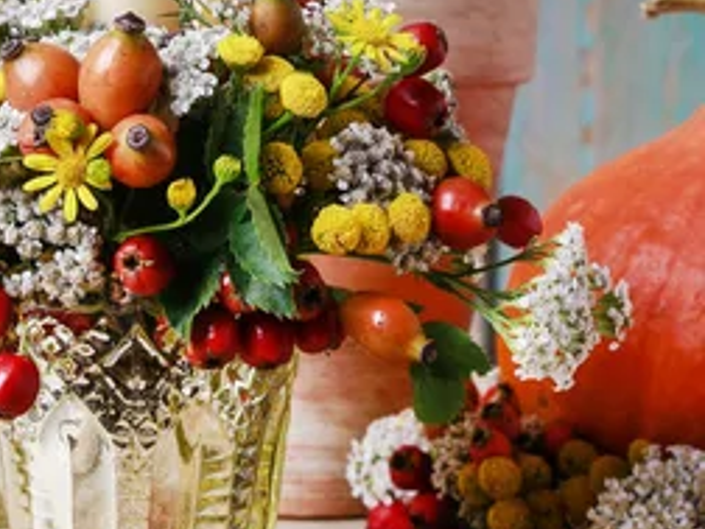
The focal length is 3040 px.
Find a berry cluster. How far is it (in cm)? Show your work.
Location: (488, 496)
Edge pixels: (367, 527), (628, 460)
Apparent size = sqrt((628 - 367)^2 + (527 - 460)^2) = 269 px
Real size: about 6.5 cm
Distance = focal length * real size / apparent size = 3040 * 6.5 / 269 = 73.5 cm
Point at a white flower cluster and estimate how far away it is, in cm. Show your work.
Location: (566, 314)
Edge pixels: (538, 379), (583, 230)
Apparent size = sqrt((583 - 538)^2 + (379 - 230)^2) = 156 px
Real size: about 3.2 cm
Distance = focal length * real size / apparent size = 3040 * 3.2 / 156 = 62.4 cm
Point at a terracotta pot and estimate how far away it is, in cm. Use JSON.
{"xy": [485, 107], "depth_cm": 82.9}
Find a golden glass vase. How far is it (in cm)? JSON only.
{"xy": [127, 510], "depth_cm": 64.7}
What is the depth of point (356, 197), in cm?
62.8
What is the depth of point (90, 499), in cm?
64.8
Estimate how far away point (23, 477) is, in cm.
65.6
